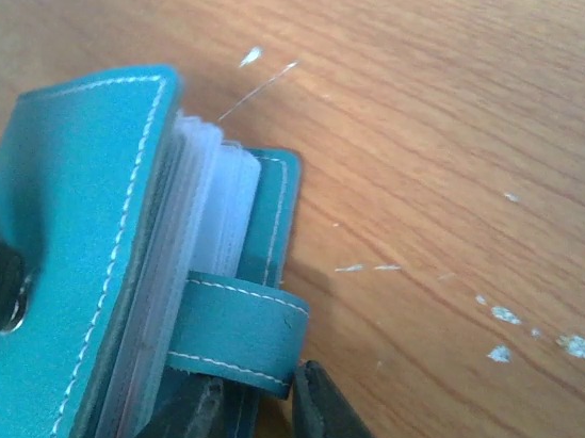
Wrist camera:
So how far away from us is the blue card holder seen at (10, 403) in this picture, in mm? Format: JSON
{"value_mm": 73}

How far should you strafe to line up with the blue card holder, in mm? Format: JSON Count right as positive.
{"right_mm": -45}

